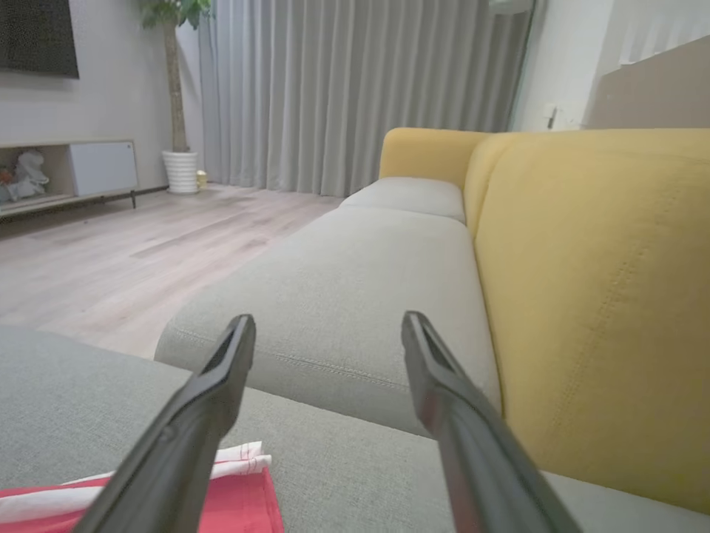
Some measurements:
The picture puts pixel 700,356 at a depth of 342 millimetres.
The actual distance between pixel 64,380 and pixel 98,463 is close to 155 millimetres.
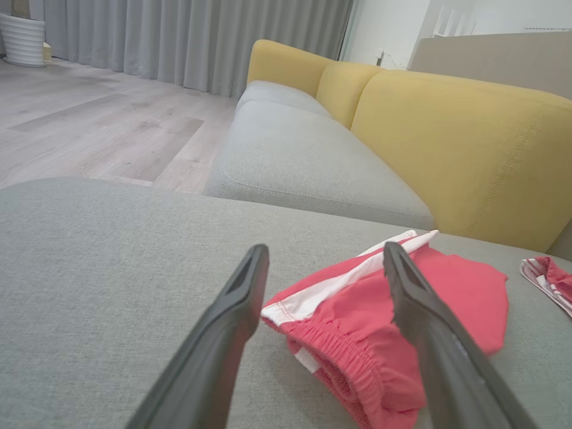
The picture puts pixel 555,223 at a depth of 639 millimetres.
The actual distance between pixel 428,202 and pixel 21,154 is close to 1503 millimetres.
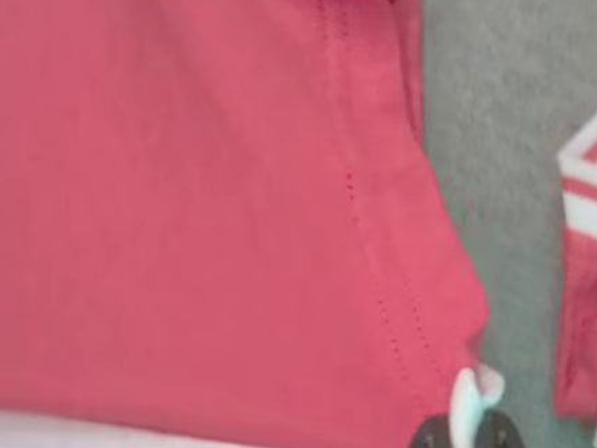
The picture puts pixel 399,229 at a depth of 155 millimetres.
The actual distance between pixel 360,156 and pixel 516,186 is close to 37 millimetres.
